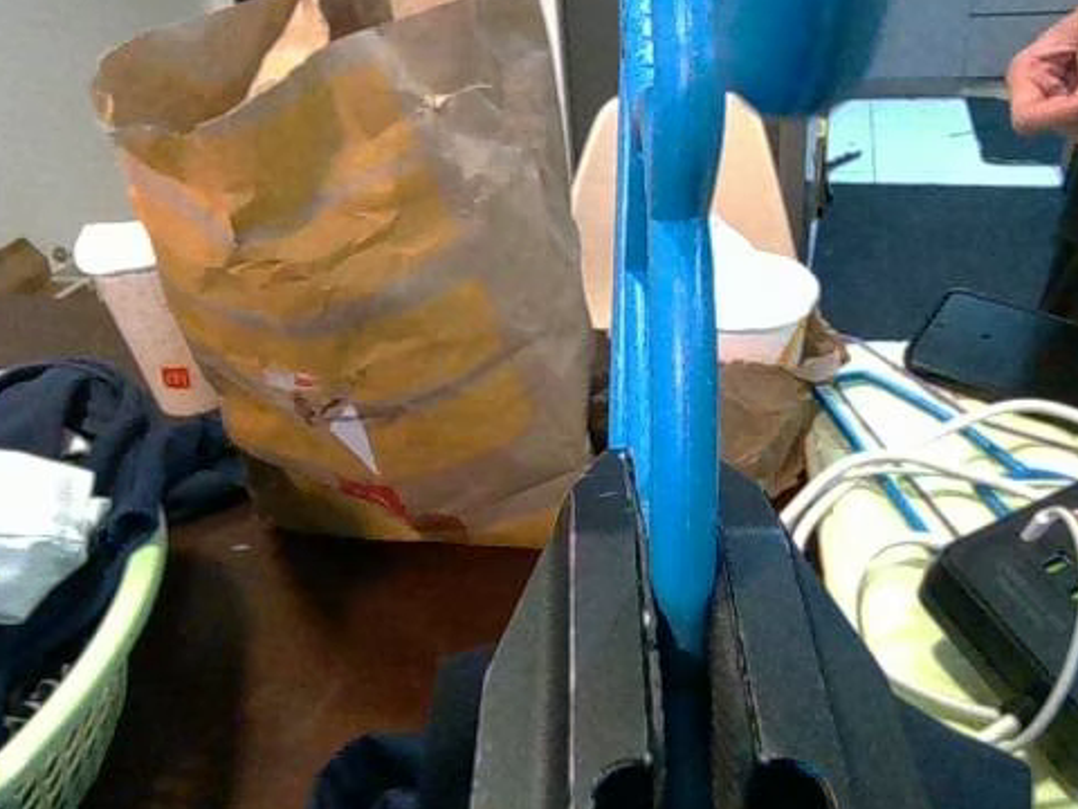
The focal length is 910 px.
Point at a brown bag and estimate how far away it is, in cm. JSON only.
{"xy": [340, 144], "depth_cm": 33.8}
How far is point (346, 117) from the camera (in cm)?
33.9
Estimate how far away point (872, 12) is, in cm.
7.1
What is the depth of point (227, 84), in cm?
41.6
